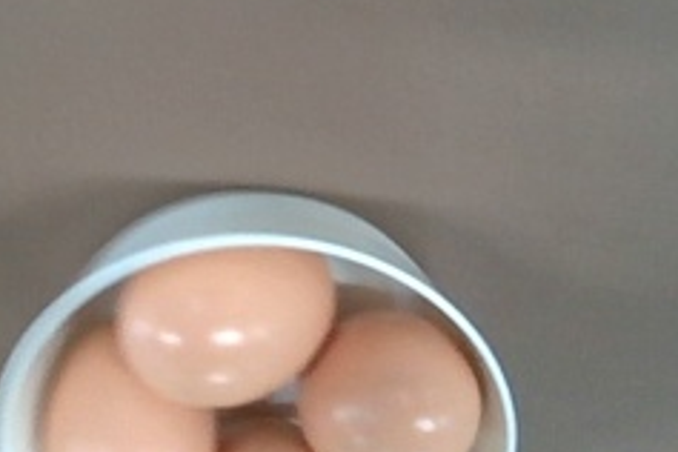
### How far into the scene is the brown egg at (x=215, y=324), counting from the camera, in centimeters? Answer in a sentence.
Looking through the camera, the brown egg at (x=215, y=324) is about 23.4cm away.

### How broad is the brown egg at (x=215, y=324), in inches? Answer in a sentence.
The estimated width of the brown egg at (x=215, y=324) is 1.8in.

